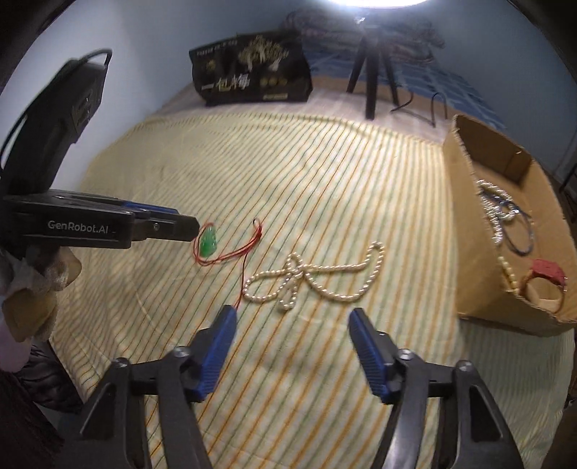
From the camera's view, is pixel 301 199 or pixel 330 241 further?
pixel 301 199

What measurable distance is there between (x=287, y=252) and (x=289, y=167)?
0.11 m

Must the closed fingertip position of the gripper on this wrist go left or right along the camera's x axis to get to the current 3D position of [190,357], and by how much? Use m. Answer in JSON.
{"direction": "left", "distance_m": 0.038}

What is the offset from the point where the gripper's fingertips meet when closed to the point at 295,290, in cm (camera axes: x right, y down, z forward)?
(0.3, -0.6, 3.9)

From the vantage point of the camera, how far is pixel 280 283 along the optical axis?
0.17 metres

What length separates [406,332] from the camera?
5.57 inches

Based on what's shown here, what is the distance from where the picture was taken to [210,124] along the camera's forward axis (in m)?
0.33

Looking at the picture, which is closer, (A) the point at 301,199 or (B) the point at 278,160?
(A) the point at 301,199

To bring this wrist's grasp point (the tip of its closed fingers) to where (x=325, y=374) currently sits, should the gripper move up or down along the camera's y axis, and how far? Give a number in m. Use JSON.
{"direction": "down", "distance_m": 0.048}

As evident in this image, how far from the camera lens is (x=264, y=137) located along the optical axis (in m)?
0.28

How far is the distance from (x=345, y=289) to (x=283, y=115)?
0.29 metres

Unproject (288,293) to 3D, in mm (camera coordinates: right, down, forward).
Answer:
(-1, 32, 168)

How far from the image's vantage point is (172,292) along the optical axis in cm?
17.8

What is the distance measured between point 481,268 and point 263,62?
43.8 cm

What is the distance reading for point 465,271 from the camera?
14.1cm

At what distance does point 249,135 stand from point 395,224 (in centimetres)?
23.6

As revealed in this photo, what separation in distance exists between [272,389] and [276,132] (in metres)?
0.30

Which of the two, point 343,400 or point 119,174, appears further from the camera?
point 119,174

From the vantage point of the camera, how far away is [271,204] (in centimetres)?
21.4

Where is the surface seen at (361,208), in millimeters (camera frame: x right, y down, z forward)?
(67, -40, 201)

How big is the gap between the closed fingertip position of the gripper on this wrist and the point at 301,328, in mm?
32

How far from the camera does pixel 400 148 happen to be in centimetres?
25.0

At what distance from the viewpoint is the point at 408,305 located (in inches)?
5.98

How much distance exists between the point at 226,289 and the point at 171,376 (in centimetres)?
11.7

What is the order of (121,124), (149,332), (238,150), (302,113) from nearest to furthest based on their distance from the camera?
(149,332)
(238,150)
(302,113)
(121,124)

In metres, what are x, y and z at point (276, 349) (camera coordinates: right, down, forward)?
(-0.010, 0.070, 0.147)

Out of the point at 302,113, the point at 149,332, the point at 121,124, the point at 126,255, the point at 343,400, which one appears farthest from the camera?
the point at 121,124
